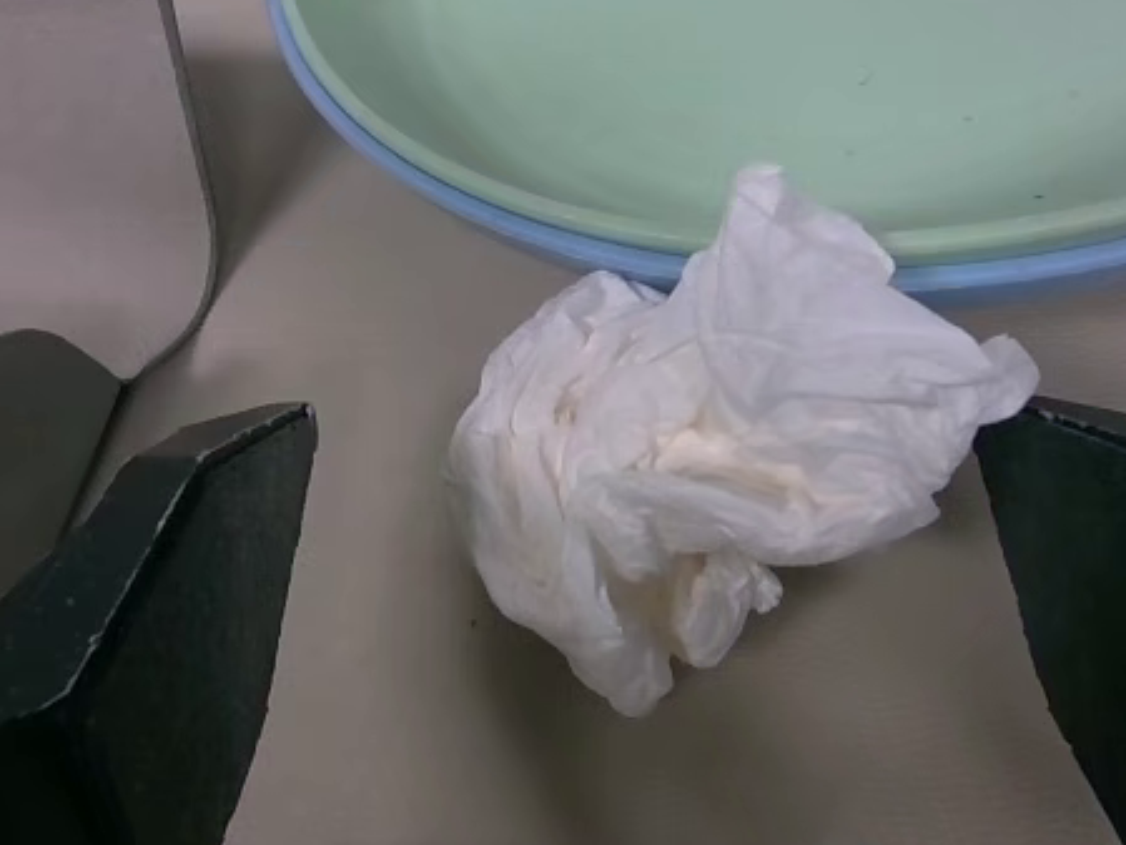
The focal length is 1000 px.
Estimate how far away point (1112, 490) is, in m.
0.08
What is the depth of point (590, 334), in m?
0.10
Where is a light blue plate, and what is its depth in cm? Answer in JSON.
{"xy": [485, 221], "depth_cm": 11.5}
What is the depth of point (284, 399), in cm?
13.9
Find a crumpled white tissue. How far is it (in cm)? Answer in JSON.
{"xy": [726, 414], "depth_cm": 9.1}
